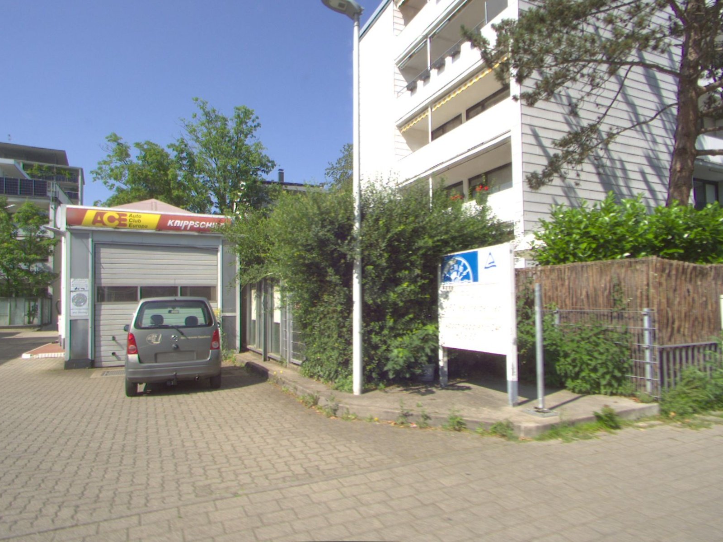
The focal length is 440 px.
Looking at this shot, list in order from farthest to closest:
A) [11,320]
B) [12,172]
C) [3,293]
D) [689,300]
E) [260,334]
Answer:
[12,172] → [3,293] → [11,320] → [260,334] → [689,300]

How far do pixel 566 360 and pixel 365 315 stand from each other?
2.85 metres

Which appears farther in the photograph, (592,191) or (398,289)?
(592,191)

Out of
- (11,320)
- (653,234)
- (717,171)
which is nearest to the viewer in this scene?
(653,234)

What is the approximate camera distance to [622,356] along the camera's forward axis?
5.77 meters

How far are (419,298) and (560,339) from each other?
2023mm

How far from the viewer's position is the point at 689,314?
591 cm

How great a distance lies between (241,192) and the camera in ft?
122

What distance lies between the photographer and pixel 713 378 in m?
5.88

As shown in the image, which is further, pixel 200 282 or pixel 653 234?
pixel 200 282

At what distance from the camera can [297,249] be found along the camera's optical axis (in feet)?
21.9

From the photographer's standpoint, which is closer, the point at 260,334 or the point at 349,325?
the point at 349,325

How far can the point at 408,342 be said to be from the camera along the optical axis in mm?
6073

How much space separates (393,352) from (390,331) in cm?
34

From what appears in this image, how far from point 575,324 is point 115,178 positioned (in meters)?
38.3

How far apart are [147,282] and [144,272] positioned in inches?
11.1

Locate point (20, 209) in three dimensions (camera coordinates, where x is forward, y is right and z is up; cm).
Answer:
(3240, -2561, 443)

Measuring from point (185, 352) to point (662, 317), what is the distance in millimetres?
7018

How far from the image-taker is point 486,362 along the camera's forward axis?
26.2ft

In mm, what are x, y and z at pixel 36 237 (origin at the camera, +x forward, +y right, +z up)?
(28966, -21819, 2136)

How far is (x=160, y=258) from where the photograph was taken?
1155cm

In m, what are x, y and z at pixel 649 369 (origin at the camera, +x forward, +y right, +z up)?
(5.67, 3.60, -1.19)

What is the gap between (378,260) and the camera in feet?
20.8
